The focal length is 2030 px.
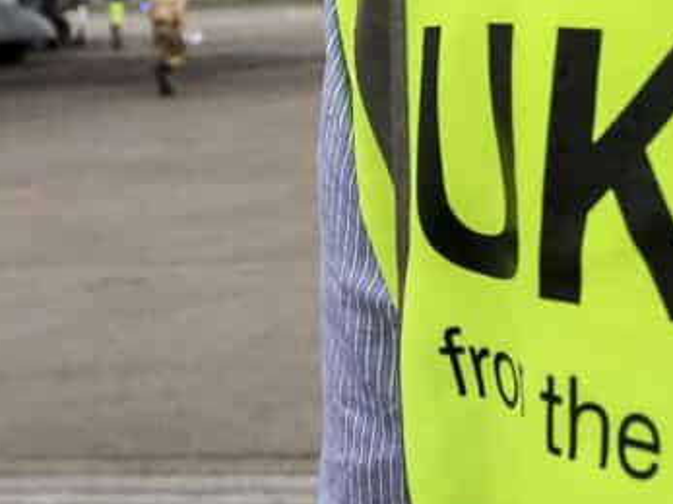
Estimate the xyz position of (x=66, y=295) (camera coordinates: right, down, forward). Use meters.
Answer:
(-0.88, 0.14, 6.61)

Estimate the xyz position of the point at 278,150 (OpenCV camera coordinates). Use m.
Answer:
(-0.32, -0.56, 11.11)

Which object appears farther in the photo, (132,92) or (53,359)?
(132,92)

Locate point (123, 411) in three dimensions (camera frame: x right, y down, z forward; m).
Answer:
(-0.52, 0.39, 4.96)

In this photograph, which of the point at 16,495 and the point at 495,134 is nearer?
the point at 495,134

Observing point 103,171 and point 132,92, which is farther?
point 132,92

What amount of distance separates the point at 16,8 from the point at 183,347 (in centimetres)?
1434

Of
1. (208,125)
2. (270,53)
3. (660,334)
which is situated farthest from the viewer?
(270,53)

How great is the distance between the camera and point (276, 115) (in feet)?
44.8

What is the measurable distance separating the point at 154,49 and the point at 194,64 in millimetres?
5946

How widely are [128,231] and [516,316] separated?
7073 millimetres

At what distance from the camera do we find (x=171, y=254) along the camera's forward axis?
738cm

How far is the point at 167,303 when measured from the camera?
6382 mm

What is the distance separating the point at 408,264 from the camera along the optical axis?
3.68 ft

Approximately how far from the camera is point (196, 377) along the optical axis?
208 inches

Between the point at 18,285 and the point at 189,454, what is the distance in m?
2.47

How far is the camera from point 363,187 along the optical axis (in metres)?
1.20

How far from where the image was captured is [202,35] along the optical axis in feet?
104

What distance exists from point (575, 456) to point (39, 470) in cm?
354

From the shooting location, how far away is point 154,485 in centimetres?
429

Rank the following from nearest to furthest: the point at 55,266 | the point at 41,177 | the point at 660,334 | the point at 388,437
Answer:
the point at 660,334 → the point at 388,437 → the point at 55,266 → the point at 41,177

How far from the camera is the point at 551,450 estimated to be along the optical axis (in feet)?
3.38

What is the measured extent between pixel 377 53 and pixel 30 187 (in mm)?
8778
